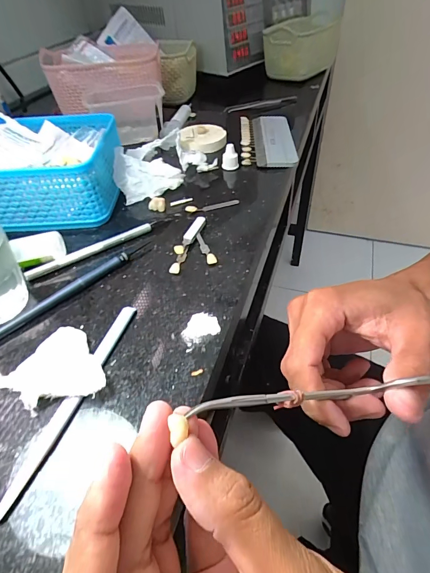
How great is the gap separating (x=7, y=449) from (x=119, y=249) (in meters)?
0.178

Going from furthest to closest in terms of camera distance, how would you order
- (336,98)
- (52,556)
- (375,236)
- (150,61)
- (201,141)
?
(375,236), (336,98), (150,61), (201,141), (52,556)

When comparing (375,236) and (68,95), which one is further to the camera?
(375,236)

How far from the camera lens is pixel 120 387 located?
213 millimetres

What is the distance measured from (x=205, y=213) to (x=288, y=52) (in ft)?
1.791

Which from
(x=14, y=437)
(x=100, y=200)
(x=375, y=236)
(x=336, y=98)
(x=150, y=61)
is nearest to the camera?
(x=14, y=437)

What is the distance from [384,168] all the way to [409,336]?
1.296 meters

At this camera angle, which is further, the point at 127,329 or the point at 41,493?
the point at 127,329

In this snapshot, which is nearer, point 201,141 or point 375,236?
point 201,141

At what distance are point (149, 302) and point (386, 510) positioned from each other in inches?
13.37

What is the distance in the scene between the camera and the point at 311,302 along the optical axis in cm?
20.2

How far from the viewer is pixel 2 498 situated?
17.0cm

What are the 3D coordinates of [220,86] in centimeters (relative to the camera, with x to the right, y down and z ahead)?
(1.1, -42.3, 71.7)

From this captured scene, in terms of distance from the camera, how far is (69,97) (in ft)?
1.668

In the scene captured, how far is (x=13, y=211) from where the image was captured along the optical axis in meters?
0.321

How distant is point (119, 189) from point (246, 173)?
6.02 inches

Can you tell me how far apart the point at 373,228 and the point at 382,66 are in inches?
24.81

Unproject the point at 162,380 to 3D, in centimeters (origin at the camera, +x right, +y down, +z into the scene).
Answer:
(-3.3, 6.0, 21.6)

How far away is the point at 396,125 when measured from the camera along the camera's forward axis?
1.130 meters

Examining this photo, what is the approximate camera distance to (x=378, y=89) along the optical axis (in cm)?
101.5

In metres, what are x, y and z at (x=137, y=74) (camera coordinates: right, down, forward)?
(-0.110, -0.303, 0.484)

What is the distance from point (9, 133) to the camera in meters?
0.364

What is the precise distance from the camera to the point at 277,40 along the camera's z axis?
668 millimetres
